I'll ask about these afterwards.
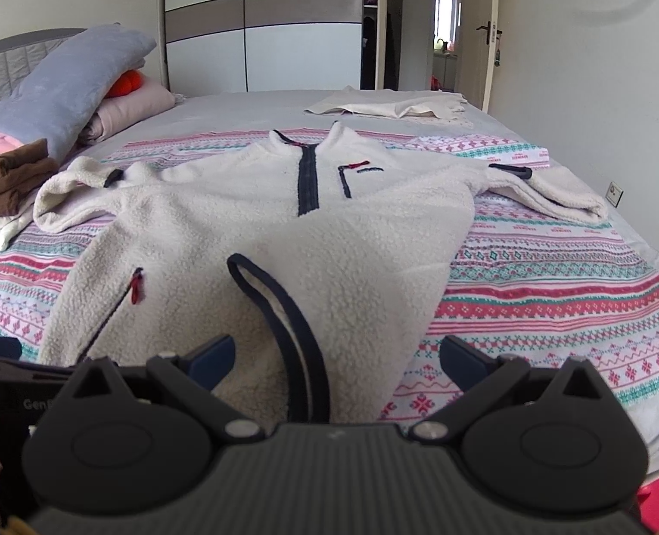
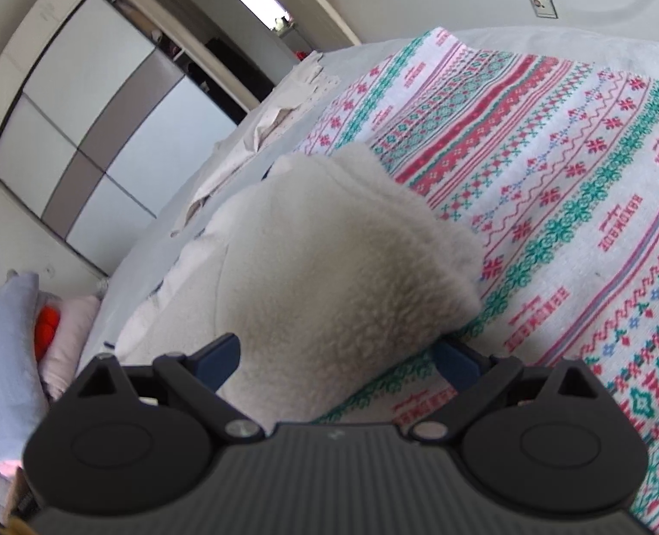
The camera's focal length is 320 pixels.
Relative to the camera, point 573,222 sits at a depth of 12.5 cm.
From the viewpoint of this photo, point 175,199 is 110.7 cm away.
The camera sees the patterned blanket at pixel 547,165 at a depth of 15.4 cm.
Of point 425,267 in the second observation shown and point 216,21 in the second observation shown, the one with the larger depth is point 216,21 in the second observation shown.
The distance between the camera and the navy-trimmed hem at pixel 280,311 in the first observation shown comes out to 18.4 cm.
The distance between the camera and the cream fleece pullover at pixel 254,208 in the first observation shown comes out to 39.1 cm.
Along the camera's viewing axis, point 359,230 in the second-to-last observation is 25.5 cm out.
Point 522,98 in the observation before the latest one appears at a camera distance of 144.6 cm.
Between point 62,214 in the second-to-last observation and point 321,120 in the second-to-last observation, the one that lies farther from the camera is point 321,120 in the second-to-last observation.
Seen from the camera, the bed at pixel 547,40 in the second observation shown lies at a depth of 20.2 cm.
